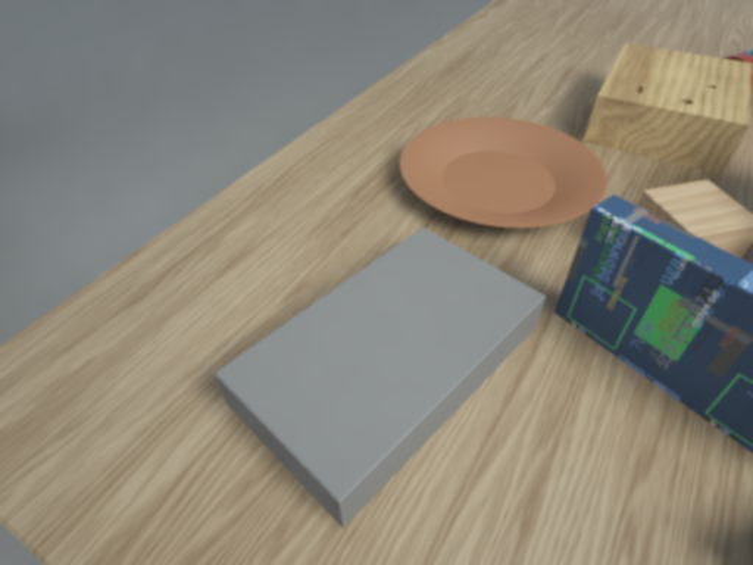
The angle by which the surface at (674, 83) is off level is 0 deg.
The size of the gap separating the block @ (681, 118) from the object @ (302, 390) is 22.7 cm.
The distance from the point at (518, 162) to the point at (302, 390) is 29.2 cm.
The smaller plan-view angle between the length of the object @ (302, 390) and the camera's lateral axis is 46 deg.
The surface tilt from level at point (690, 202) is 0 deg.
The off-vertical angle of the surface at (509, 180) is 90 deg.
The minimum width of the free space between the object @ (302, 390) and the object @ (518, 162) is 3.6 cm.
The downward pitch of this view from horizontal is 45 deg.
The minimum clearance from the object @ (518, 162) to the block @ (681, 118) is 3.1 cm.
